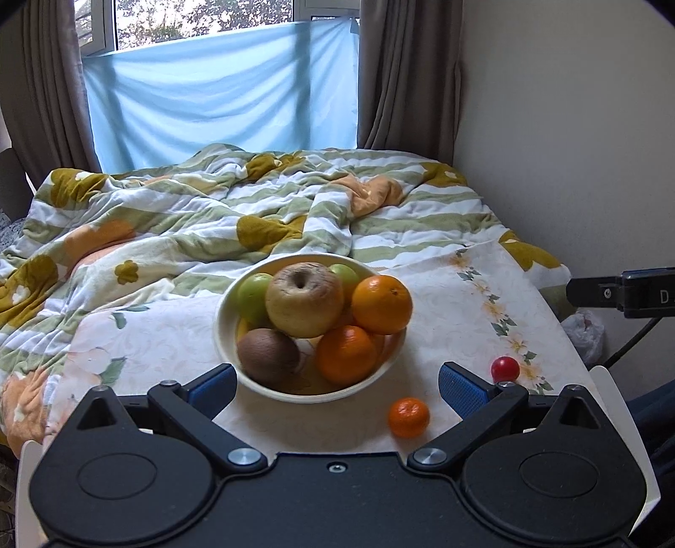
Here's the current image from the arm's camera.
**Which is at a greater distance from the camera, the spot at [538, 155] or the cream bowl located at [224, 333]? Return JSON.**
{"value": "spot at [538, 155]"}

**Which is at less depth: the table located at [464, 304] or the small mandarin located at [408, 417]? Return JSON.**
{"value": "small mandarin"}

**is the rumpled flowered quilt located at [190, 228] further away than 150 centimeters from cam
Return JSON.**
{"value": false}

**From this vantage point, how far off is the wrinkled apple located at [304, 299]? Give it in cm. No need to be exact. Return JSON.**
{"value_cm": 26}

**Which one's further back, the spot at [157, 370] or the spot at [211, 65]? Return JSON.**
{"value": "spot at [211, 65]"}

